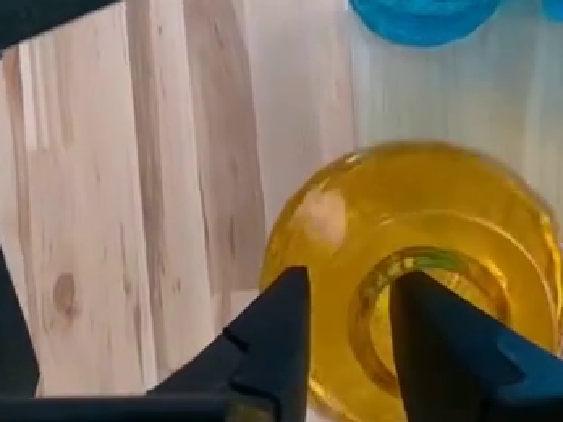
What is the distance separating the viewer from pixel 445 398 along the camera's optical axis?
72 millimetres

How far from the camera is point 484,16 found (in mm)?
182

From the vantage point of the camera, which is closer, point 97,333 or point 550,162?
point 550,162

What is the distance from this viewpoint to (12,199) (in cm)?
39.6

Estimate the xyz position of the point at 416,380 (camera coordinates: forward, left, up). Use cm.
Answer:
(8.5, -2.2, -2.8)

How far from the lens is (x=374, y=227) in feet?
0.364

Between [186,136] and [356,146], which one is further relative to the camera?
[186,136]

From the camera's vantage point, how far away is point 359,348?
0.363 ft

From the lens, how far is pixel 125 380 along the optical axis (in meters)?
0.374

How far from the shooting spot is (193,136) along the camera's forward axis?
36.9cm

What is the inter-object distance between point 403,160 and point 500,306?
1.45 inches

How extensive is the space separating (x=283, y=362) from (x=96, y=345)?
0.347 meters

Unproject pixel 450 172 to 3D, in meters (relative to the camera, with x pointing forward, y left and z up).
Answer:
(0.114, -0.037, 0.009)

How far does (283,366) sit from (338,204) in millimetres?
53

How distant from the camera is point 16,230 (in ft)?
1.294

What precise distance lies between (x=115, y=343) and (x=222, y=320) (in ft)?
0.264

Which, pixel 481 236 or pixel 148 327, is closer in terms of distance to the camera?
pixel 481 236

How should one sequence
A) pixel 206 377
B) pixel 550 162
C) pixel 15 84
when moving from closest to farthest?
1. pixel 206 377
2. pixel 550 162
3. pixel 15 84

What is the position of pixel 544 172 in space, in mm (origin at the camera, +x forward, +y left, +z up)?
(185, -95, 14)

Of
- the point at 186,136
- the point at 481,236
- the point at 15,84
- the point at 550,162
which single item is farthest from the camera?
the point at 15,84

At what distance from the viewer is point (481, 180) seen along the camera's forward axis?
115 millimetres
